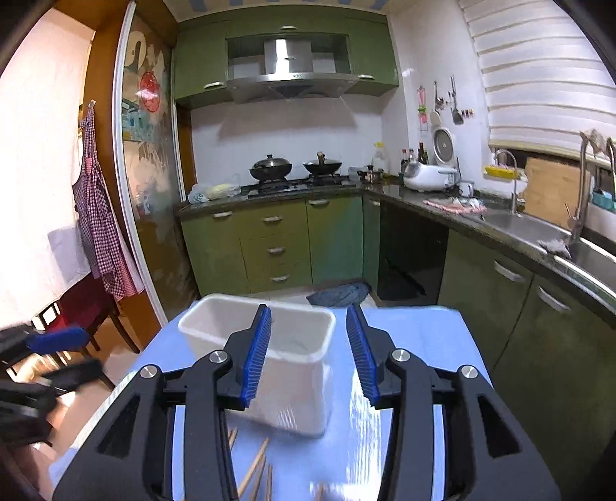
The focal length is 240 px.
Q1. Checking: how far is the spot at pixel <456, 146> from my camera right now? Roughly is fine. Reply in plain English.
A1. Measured from the camera, the spot at pixel <456, 146> is 116 cm away.

Q2. Checking: how far is the spot at pixel <271, 403> from my camera right now? Roughly is fine. Reply in plain English.
A2. Measured from the camera, the spot at pixel <271, 403> is 20 cm away.

Q3. Checking: how far is the spot at pixel <378, 228> from my camera right now? Roughly is fine. Reply in plain English.
A3. Measured from the camera, the spot at pixel <378, 228> is 139 cm away.

